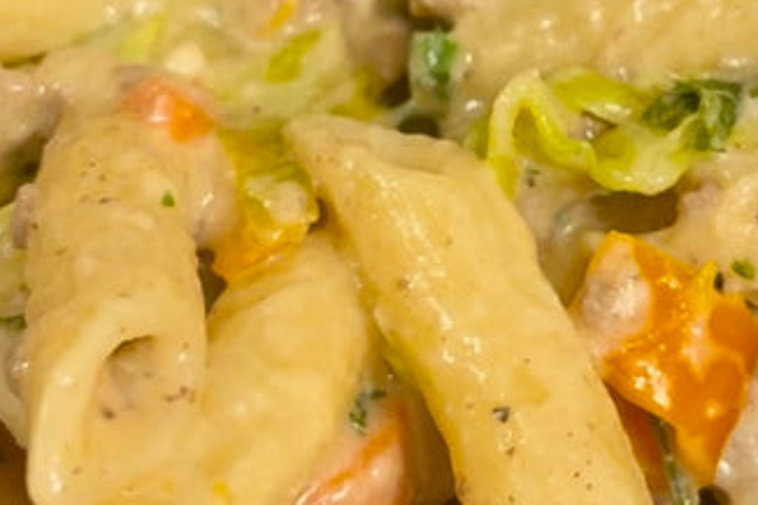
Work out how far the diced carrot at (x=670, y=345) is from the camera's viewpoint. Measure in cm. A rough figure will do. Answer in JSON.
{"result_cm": 23}
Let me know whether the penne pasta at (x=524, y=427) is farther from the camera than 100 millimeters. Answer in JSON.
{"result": true}
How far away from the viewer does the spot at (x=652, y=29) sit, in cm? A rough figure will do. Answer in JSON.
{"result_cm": 24}
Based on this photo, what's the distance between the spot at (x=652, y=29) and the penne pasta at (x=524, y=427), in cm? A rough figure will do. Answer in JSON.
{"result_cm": 4}
